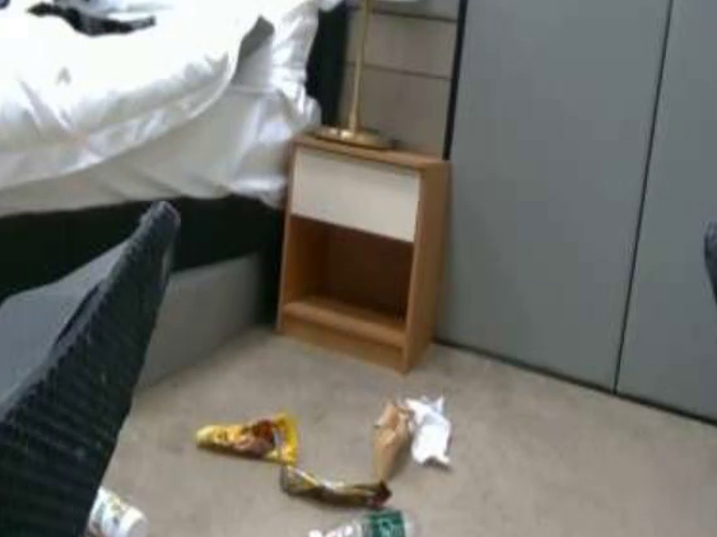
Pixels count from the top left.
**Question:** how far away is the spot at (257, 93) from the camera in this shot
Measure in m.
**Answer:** around 1.55 meters

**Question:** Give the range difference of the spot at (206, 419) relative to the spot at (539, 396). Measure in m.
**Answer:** around -0.35 meters

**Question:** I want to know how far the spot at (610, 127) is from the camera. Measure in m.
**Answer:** around 1.61 meters

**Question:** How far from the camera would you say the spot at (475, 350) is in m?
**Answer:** around 1.82 meters

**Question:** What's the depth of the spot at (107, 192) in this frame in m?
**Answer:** around 1.14 meters

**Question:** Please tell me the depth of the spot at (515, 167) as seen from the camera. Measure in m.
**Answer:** around 1.72 meters

